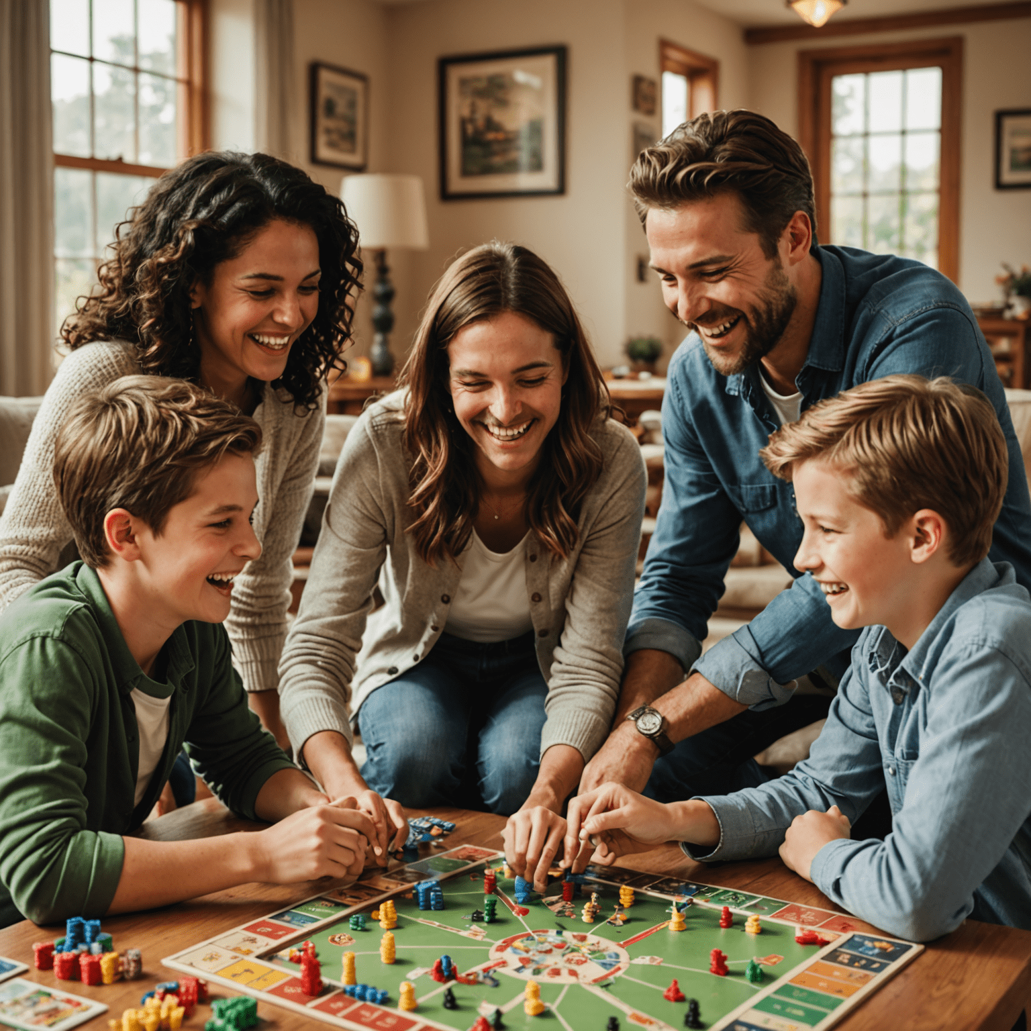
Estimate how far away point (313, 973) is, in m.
1.07
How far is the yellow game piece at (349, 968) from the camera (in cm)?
108.8
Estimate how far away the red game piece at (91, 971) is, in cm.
108.1
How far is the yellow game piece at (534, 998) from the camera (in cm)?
103.6
